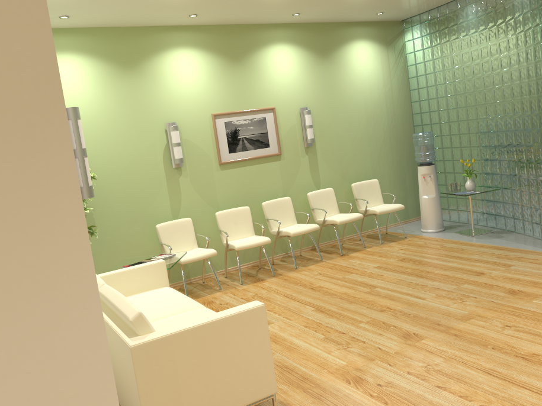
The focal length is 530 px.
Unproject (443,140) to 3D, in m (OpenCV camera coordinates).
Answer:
(2.74, -0.99, 8.35)

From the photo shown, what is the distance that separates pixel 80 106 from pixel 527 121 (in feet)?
18.0

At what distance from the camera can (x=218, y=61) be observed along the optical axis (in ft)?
23.2

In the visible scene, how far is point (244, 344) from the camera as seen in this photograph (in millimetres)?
3276

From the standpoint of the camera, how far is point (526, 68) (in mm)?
6411

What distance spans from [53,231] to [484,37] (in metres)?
6.69

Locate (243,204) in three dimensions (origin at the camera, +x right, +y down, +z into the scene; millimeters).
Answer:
(-389, 20, 7342)

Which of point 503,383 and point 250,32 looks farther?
point 250,32

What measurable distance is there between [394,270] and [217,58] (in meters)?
3.60

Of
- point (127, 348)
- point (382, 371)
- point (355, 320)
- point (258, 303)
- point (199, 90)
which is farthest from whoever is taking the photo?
point (199, 90)

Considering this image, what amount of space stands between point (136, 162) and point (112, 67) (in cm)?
119

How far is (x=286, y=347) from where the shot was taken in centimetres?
447

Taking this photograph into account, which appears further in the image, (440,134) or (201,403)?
(440,134)

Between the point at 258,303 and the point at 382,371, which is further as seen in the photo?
the point at 382,371

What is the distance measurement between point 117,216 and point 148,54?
208cm

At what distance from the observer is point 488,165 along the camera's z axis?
7.56 meters

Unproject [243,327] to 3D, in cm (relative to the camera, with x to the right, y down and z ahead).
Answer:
(-17, 77, 326)

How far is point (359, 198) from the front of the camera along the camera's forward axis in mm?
7911

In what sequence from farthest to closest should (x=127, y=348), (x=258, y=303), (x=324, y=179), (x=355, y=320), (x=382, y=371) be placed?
(x=324, y=179)
(x=355, y=320)
(x=382, y=371)
(x=258, y=303)
(x=127, y=348)

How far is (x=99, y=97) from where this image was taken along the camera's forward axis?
6.31 meters

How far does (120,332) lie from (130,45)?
14.4 ft

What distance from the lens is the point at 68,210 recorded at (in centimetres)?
232

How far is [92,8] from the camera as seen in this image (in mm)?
5459
